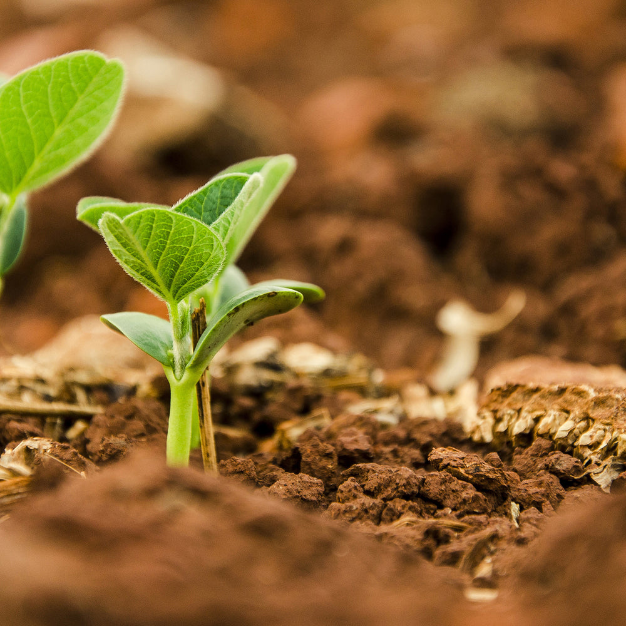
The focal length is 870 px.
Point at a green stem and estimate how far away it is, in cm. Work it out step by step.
Position in the image: (179, 419)
Opposite edges: (178, 465), (183, 376)
Size in pixels = √((183 - 178)² + (465 - 376)²) = 89 px
Physical size ≈ 1.6 cm
Depth = focal length · physical size / size in pixels = 870 · 1.6 / 89 = 15.6 cm
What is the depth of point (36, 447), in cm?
16.3
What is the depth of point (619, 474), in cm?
16.2
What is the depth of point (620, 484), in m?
0.160
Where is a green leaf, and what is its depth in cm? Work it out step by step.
Position in the image: (164, 251)
Opposite edges: (98, 225), (218, 271)
Size in pixels = √((218 - 98)² + (271 - 225)²) = 129 px
Physical size ≈ 2.2 cm
Depth = focal length · physical size / size in pixels = 870 · 2.2 / 129 = 14.8 cm
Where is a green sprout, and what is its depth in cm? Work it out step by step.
Position in the image: (194, 277)
Opposite edges: (167, 462), (217, 174)
Size in pixels = √((217 - 167)² + (462 - 174)²) = 292 px
Physical size ≈ 5.3 cm
Depth = focal length · physical size / size in pixels = 870 · 5.3 / 292 = 15.8 cm
